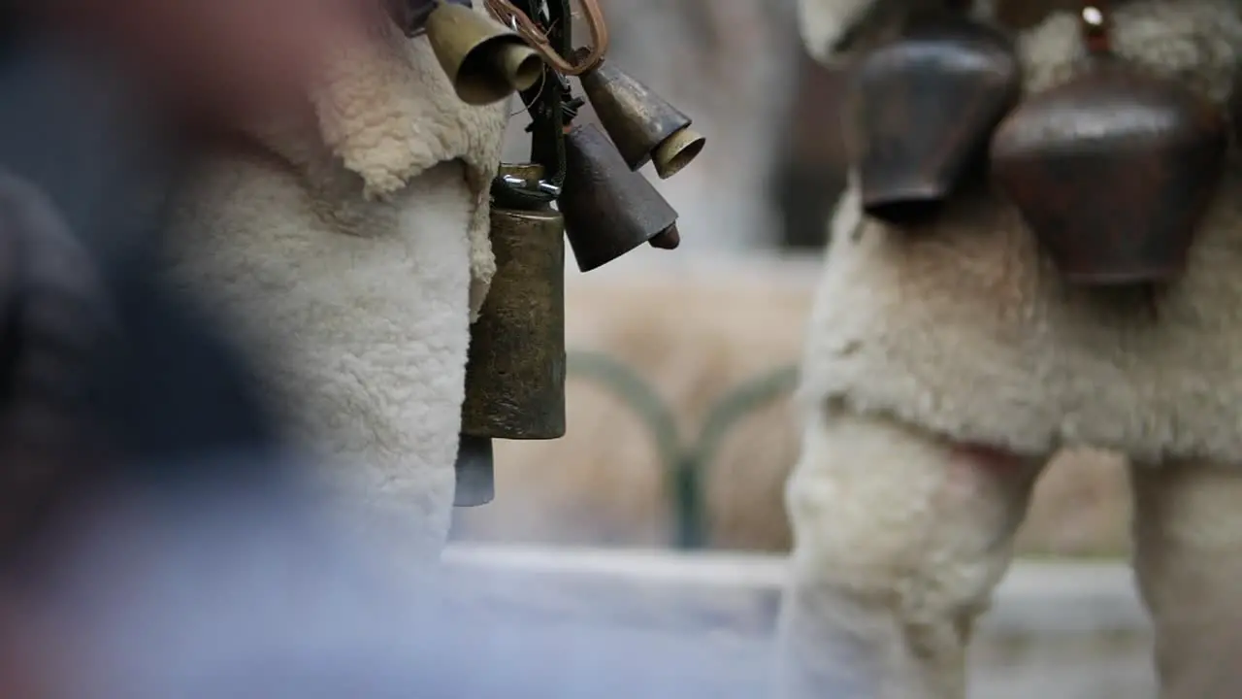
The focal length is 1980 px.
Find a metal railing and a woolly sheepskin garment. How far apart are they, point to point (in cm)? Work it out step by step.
Metal railing: at (672, 438), depth ≈ 367.2 cm
Woolly sheepskin garment: at (358, 270), depth ≈ 166.5 cm
Offset across the image ≈ 39.1 cm
Depth offset = 367.2 - 166.5 = 200.7 cm
Distance = √(offset across the image² + depth offset²) = √(39.1² + 200.7²) = 204.5 cm
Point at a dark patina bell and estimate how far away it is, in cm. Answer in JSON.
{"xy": [520, 326], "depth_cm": 179.5}
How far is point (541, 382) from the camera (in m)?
1.80
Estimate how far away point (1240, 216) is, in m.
2.21
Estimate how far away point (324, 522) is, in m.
1.62
